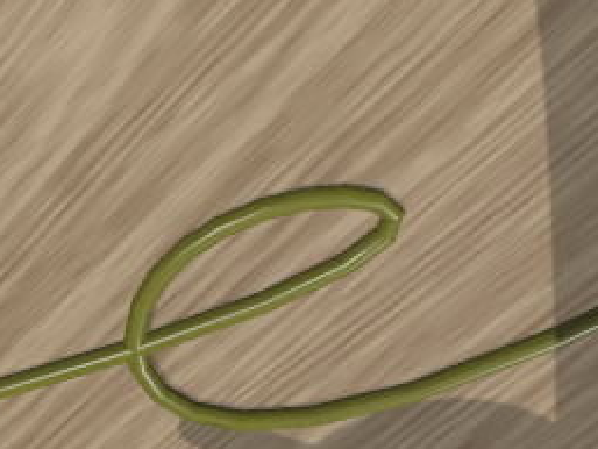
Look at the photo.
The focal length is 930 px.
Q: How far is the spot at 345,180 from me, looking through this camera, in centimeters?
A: 15.6 centimeters
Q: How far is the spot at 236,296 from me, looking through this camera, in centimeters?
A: 16.4 centimeters
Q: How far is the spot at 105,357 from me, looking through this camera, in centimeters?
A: 16.2 centimeters
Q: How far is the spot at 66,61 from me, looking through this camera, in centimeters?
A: 13.8 centimeters
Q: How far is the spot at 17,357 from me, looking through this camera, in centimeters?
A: 16.3 centimeters
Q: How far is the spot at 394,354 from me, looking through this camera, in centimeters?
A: 17.6 centimeters
